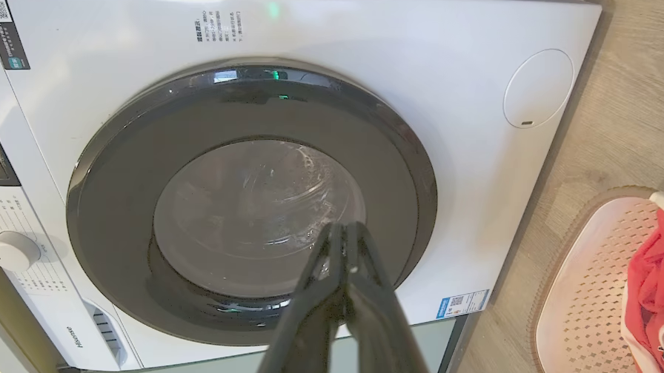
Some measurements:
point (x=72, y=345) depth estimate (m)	0.604
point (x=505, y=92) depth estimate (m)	0.489
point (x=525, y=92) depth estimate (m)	0.495
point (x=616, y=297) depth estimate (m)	0.441
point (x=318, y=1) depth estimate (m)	0.388
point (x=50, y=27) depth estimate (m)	0.362
